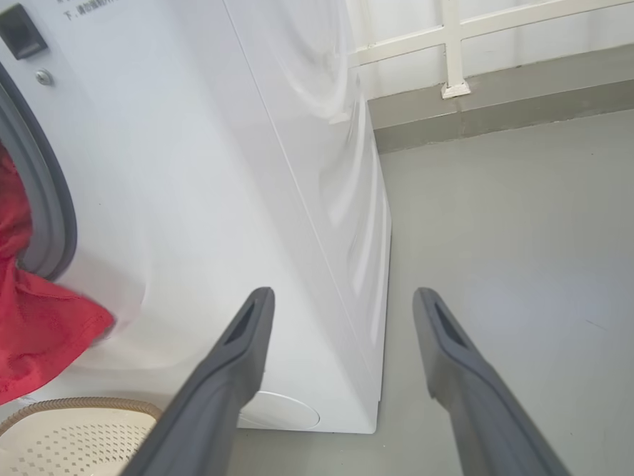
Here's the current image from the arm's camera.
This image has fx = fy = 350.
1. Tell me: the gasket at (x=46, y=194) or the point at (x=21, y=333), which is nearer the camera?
The gasket at (x=46, y=194).
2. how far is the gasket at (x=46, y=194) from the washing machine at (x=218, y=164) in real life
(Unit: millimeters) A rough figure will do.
140 mm.
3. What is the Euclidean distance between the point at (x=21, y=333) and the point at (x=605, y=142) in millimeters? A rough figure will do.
878 mm.
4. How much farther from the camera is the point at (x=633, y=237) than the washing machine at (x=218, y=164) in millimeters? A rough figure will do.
289 mm.
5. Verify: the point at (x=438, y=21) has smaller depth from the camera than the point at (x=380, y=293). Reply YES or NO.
NO.
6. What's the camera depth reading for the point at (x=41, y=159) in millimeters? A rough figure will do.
209 mm.
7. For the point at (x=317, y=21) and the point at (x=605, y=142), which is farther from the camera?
The point at (x=605, y=142).
